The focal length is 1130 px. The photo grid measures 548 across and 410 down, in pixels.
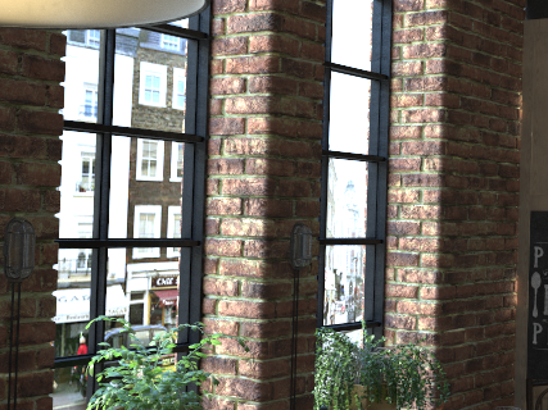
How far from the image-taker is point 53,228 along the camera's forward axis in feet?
9.24

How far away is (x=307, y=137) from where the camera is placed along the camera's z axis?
3.76 m

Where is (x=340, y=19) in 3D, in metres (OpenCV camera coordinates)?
(0.26, -0.73, 4.47)

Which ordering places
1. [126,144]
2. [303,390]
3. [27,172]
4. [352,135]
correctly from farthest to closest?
[352,135] > [303,390] > [126,144] > [27,172]

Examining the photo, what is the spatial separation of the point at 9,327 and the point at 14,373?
0.39 feet

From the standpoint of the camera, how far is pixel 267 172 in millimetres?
3584

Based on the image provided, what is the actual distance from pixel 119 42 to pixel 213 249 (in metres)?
0.75

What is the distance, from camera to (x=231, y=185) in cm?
366

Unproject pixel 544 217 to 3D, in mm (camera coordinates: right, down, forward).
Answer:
(1226, 54, 5161)

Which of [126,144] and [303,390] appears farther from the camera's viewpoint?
[303,390]

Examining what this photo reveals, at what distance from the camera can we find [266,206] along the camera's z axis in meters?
3.58

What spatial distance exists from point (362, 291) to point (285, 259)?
3.40ft

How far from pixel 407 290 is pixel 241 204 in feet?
4.11

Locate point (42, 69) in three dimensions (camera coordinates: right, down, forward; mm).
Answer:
(-572, -335, 2772)

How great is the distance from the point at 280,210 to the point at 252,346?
0.44m

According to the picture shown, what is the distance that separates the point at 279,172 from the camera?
3623mm

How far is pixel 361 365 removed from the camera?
408cm

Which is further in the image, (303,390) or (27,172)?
(303,390)

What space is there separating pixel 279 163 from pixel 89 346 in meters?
0.84

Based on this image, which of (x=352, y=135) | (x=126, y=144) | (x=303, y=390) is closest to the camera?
(x=126, y=144)

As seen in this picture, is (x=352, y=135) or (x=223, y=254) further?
(x=352, y=135)

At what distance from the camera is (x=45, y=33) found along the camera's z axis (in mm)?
2776

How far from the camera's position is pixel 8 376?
272cm
